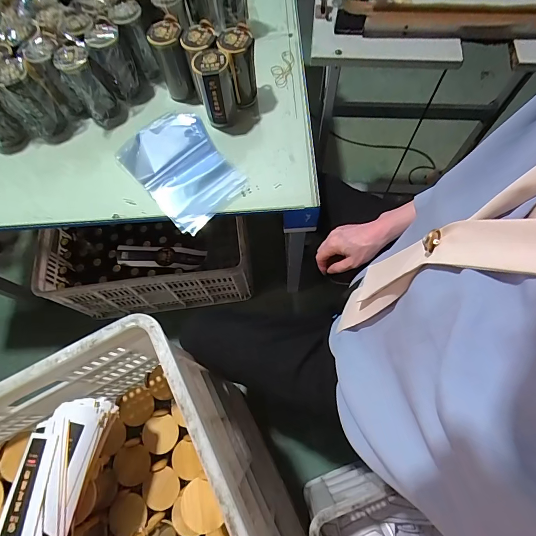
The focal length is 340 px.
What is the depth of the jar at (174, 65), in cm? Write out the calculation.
Edge pixels: (160, 20), (187, 102)
Physical size: about 18.9 cm
Size in the image = sqrt((187 - 160)^2 + (102 - 20)^2) = 86 px
Depth = focal length * physical size / size in the image = 340 * 18.9 / 86 = 74.7 cm
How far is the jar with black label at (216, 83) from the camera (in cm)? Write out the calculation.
Edge pixels: (205, 49), (229, 126)
Physical size: about 16.5 cm
Size in the image = sqrt((229 - 205)^2 + (126 - 49)^2) = 81 px
Depth = focal length * physical size / size in the image = 340 * 16.5 / 81 = 69.3 cm
